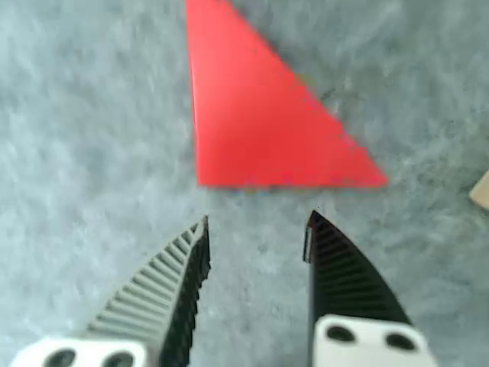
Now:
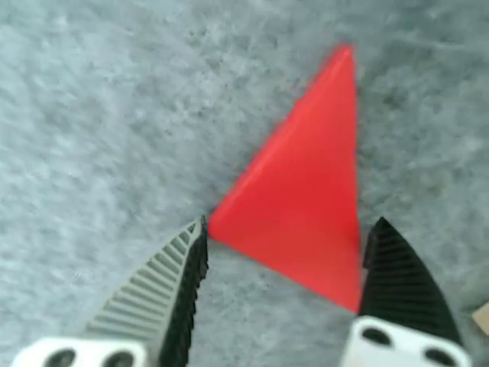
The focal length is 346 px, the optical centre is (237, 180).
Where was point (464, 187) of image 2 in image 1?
[410, 56]
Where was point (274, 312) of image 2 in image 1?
[266, 235]
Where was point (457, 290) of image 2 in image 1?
[445, 170]
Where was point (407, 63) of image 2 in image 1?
out of view
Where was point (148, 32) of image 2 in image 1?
out of view
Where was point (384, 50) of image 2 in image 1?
out of view
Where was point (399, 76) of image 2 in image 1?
out of view
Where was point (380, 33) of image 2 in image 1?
out of view
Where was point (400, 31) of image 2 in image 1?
out of view
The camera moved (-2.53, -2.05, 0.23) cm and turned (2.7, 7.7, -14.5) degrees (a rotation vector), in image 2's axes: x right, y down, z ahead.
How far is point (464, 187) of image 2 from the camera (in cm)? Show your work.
Match in image 1: (410, 56)
Lens distortion: small
Without the rotation = (410, 56) rotated by (-2.7, -7.7, 14.5) degrees = (375, 119)
Disparity in x = 375 - 464 = -89 px
Pixels from centre = 375 - 237 = 138 px
Depth = (focal length * move right - pixels from centre * move ahead) / disparity = (346 * (-2.53) - 138 * 0.23) / (-89) = (-875.38 - 31.74) / (-89) = -907.12 / (-89) = 10.2 cm
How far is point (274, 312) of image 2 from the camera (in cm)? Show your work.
Match in image 1: (266, 235)
Lens distortion: small
Without the rotation = (266, 235) rotated by (-2.7, -7.7, 14.5) degrees = (203, 251)
Disparity in x = 203 - 274 = -71 px
Pixels from centre = 203 - 237 = -34 px
Depth = (focal length * move right - pixels from centre * move ahead) / disparity = (346 * (-2.53) - (-34) * 0.23) / (-71) = (-875.38 - (-7.82)) / (-71) = -867.56 / (-71) = 12.2 cm
